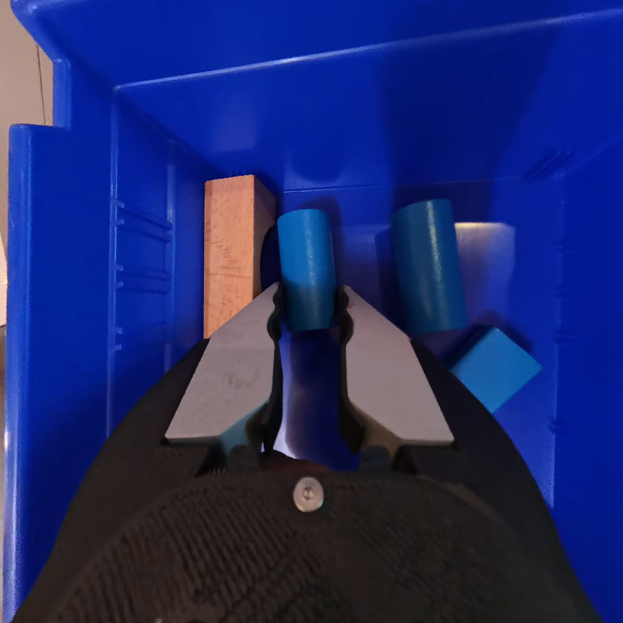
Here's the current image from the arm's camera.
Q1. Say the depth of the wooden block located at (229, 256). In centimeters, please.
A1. Around 13.7 cm.

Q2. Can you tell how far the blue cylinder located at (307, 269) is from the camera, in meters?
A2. It's 0.130 m away.

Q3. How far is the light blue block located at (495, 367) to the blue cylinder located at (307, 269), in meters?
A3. The distance is about 0.103 m.

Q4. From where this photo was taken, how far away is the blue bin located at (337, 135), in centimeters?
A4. That's 11.3 cm.

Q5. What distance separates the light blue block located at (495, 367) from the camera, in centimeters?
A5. Around 12.7 cm.

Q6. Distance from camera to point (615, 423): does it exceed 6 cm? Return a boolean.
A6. True

